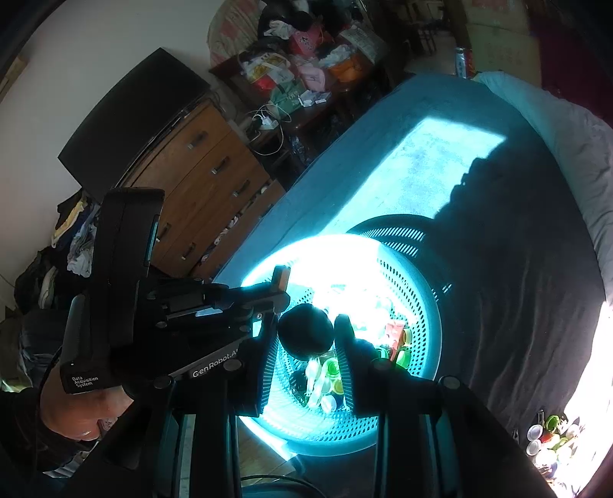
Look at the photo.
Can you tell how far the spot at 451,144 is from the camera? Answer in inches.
It's 20.1in away.

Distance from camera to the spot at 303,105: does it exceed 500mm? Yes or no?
yes

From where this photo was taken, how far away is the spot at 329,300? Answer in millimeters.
Maybe 446mm.

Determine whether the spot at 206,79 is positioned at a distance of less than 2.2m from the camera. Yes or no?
yes

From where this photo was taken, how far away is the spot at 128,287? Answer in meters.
Roughly 0.078m.

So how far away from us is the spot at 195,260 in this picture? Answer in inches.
The depth is 46.8in.

